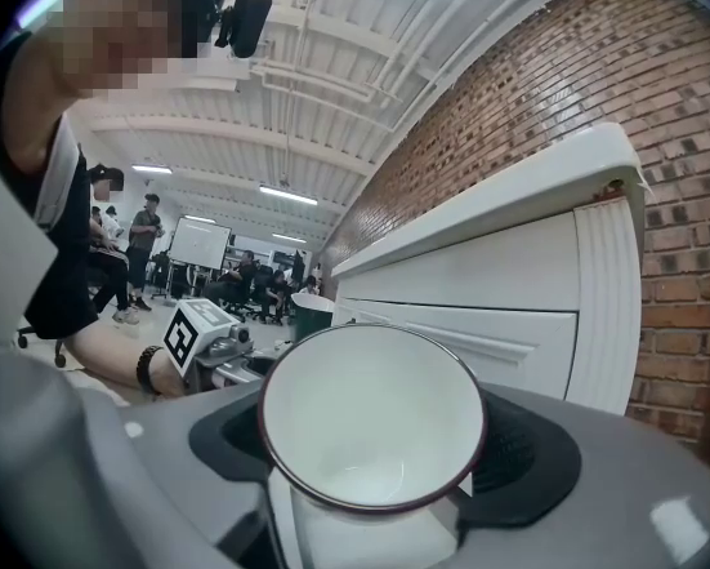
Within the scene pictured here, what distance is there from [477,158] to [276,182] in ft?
12.983

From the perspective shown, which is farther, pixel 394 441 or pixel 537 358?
pixel 537 358

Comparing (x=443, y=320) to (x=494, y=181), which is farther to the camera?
(x=443, y=320)

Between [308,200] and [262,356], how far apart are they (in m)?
4.288

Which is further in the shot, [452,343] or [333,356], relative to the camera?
[452,343]

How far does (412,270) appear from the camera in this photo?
1.189ft

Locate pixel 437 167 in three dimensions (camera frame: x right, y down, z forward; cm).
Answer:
(55.0, -81.7, 114.9)

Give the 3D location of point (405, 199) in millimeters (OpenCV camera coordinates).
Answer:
(415, -727, 1537)

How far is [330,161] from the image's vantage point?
276.7 cm

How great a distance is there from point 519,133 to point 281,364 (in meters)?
1.114

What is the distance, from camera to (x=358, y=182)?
10.694ft

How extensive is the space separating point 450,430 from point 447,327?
20.8 cm

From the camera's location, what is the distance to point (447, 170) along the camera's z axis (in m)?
1.029

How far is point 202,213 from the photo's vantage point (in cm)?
441.7

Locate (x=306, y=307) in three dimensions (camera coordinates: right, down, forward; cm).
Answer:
(-57.0, 26.6, 223.0)

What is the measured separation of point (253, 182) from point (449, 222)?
4.700m

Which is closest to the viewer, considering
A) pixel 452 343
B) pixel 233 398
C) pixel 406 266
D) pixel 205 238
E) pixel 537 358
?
pixel 233 398

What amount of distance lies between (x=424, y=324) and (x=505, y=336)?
0.460ft

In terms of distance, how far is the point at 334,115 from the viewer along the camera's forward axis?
81.09 inches

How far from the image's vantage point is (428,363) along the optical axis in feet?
0.241

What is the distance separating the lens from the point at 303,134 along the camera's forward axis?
2.469 meters

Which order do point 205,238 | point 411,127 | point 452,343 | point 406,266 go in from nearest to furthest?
1. point 452,343
2. point 406,266
3. point 411,127
4. point 205,238

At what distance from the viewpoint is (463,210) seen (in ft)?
0.682
